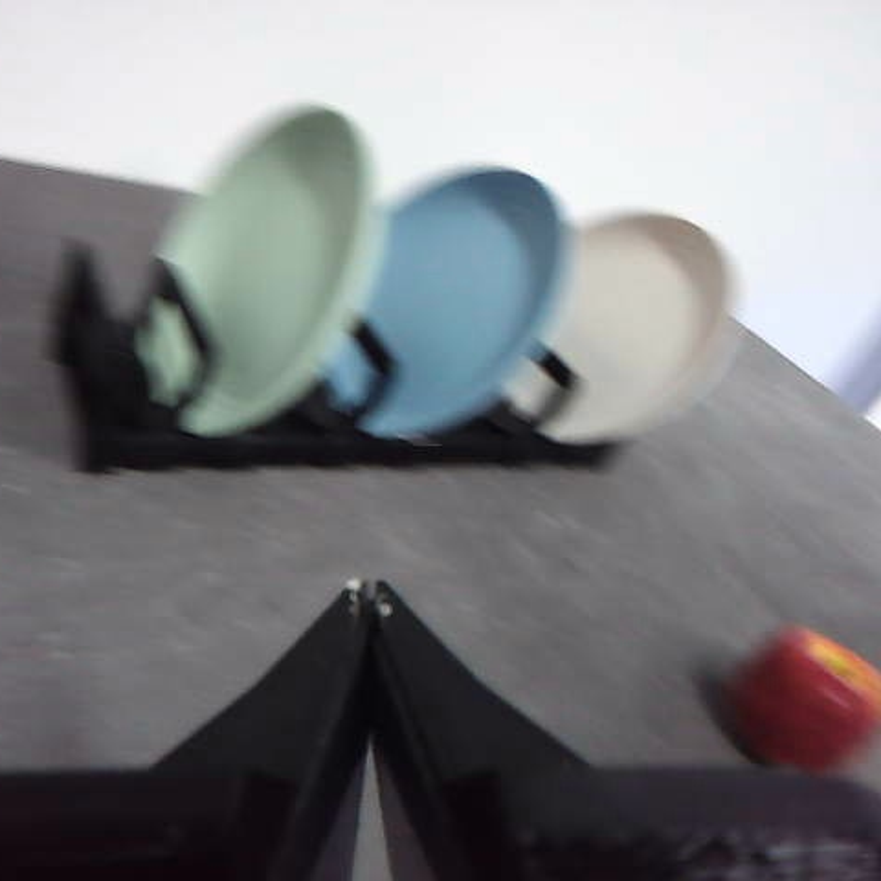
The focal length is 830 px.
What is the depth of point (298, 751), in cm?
8.2
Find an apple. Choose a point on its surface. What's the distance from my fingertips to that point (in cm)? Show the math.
Where the fingertips would meet: pixel (367, 610), depth ≈ 13.3 cm
Apple: pixel (810, 694), depth ≈ 41.7 cm
Ahead = object depth − fingertip depth = 41.7 − 13.3 = 28.4 cm
Right of the fingertips ≈ 22.0 cm
Down from the fingertips ≈ 9.9 cm
Distance = √(ahead² + right² + down²) = √(28.4² + 22.0² + 9.9²) = 37.3 cm
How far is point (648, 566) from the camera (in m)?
0.56
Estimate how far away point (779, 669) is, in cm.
43.1
